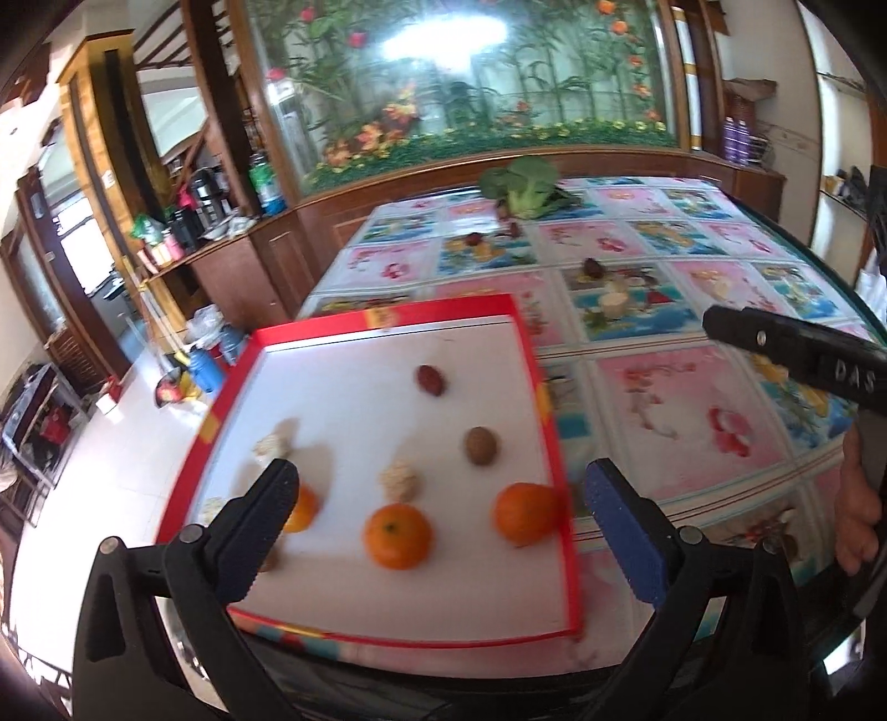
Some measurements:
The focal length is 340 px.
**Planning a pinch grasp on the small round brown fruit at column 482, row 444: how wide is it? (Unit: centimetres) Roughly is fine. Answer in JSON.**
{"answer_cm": 2}

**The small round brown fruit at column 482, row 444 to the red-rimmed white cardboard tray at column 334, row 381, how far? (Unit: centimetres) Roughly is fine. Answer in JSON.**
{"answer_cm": 15}

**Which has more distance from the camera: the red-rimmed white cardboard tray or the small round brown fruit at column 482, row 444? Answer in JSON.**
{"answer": "red-rimmed white cardboard tray"}

